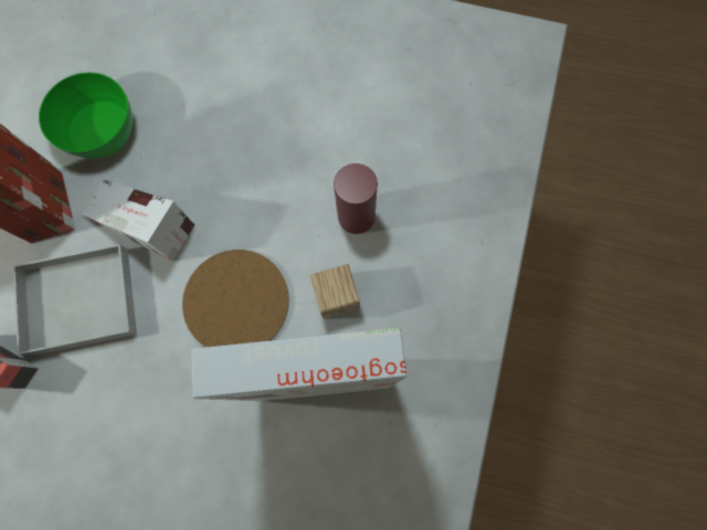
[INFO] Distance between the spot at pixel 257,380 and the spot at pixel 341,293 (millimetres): 199
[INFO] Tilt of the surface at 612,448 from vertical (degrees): 90
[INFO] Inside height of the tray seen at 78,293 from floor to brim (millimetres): 17
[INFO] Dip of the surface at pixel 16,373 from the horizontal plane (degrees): 90
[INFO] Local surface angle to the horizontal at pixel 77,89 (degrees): 73
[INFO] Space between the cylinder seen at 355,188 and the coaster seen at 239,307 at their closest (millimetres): 76
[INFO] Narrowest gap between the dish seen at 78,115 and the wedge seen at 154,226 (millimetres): 23
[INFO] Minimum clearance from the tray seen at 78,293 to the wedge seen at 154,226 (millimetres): 10
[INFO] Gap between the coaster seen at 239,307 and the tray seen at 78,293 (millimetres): 47
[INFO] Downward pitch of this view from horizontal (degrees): 76
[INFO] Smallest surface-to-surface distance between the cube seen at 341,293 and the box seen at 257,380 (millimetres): 43
